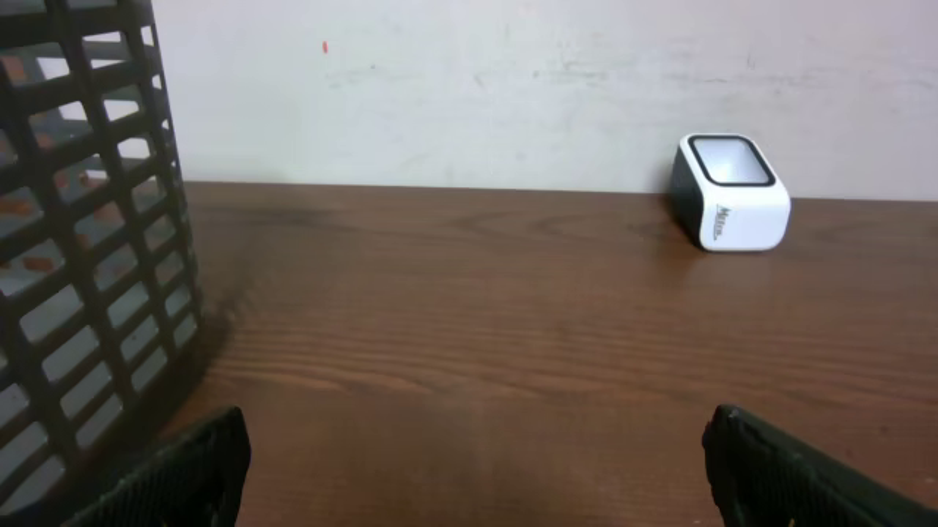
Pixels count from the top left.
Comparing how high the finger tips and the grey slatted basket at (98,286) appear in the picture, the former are lower.
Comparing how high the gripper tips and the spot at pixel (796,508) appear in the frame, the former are higher.
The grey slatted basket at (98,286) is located 22.1 cm from the end effector's fingertips.
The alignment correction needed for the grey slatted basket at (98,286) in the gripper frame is 17.8 cm left and 3.6 cm down.
